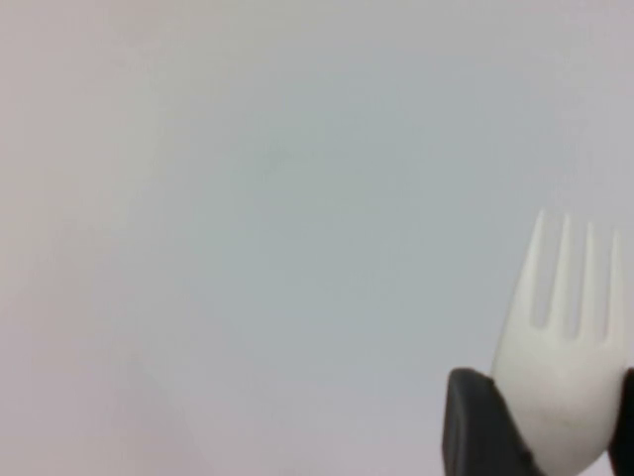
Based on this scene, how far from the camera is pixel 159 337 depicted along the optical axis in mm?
470

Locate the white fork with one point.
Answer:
(559, 342)

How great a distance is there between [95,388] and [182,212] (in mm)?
156

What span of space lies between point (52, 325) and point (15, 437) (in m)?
0.098

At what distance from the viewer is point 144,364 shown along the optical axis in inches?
18.55

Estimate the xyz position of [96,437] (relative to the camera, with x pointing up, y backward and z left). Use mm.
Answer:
(-145, -474, 171)

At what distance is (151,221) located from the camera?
1.593 ft

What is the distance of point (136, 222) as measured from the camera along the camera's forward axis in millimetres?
490

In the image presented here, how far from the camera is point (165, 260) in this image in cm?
47.7

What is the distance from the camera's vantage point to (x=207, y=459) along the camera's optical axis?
17.24 inches

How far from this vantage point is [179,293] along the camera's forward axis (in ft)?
1.541

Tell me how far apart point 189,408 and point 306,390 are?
9.9 centimetres

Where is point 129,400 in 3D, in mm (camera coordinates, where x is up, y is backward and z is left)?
(-115, -471, 145)

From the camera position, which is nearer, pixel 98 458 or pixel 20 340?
pixel 98 458

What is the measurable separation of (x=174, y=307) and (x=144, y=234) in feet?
0.218

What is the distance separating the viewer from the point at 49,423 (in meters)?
0.490
